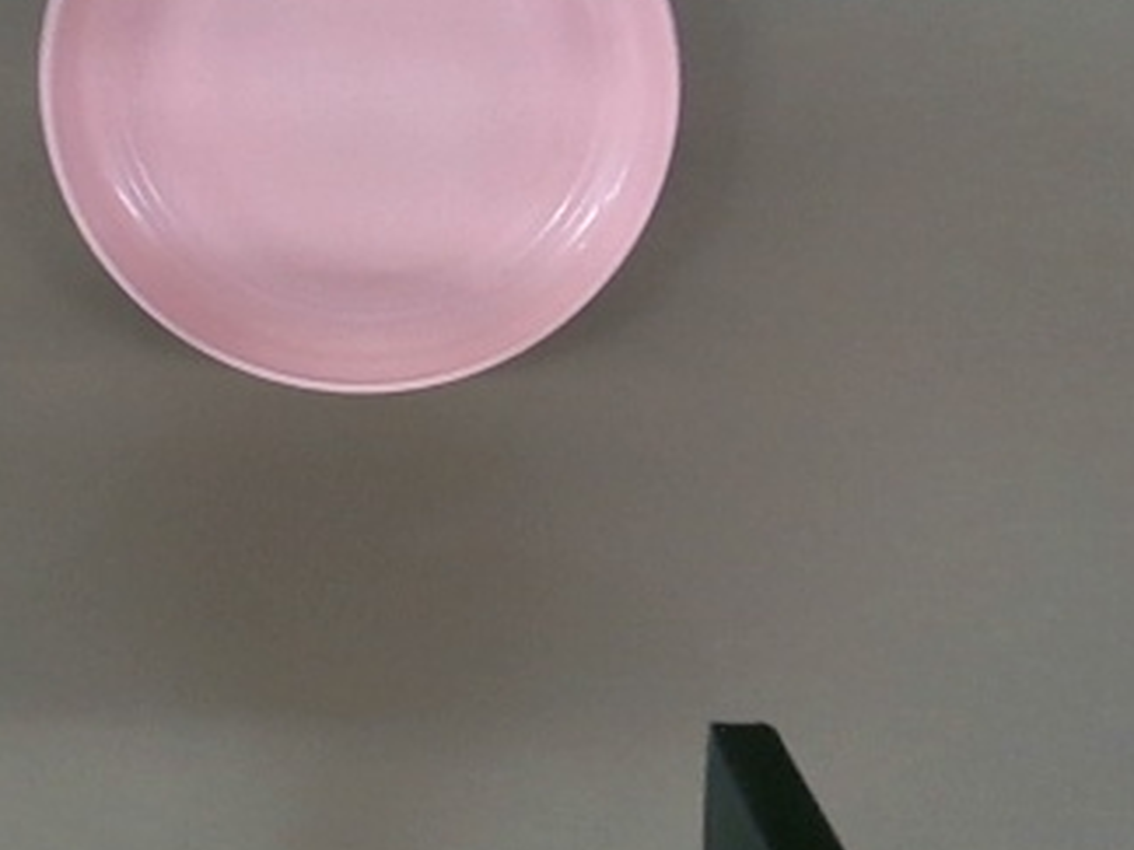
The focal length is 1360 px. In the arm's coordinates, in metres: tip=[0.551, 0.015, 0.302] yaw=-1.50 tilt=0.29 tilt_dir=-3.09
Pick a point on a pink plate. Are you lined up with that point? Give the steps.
Pink plate: pixel (365, 68)
Going straight down, the gripper lands at: (367, 91)
Error right in the image ~ 0.000 m
Error up in the image ~ 0.008 m
Image right, in the arm's axes = (cos(yaw), sin(yaw)) = (cos(-1.50), sin(-1.50)) = (0.071, -0.997)
Image up, in the arm's axes = (-sin(yaw), cos(yaw)) = (0.997, 0.071)
Move = error right * image right + error up * image up = 0.000 * (0.071, -0.997) + 0.008 * (0.997, 0.071) = (0.008, 0.001) m
Goal = tip + move = (0.551, 0.015) + (0.008, 0.001) = (0.559, 0.016) m
Length of the move = sqrt(0.008**2 + 0.001**2) = 0.008 m
Lined up (within 0.02 m)? 0.008 < 0.02, so yes
